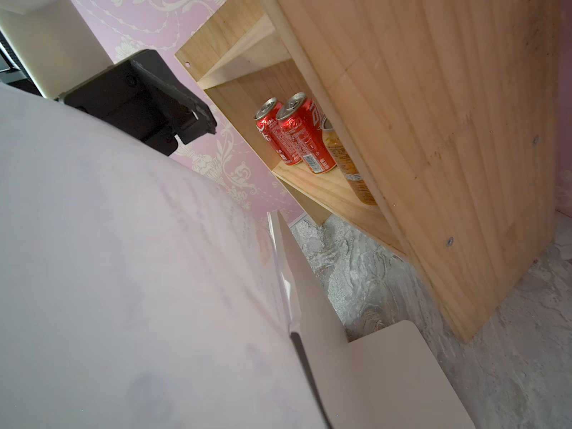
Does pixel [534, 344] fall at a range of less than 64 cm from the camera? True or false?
True

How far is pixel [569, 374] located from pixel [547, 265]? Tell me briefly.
Estimated: 12.9 cm.

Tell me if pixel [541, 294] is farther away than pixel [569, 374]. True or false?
True

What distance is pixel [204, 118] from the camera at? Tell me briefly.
About 15.9 cm from the camera.

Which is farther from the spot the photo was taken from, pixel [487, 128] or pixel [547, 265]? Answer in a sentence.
Pixel [547, 265], it's more distant.

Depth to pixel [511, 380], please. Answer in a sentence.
It's about 30.4 cm away.

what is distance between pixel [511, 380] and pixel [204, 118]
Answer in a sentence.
It comes to 44.3 cm.

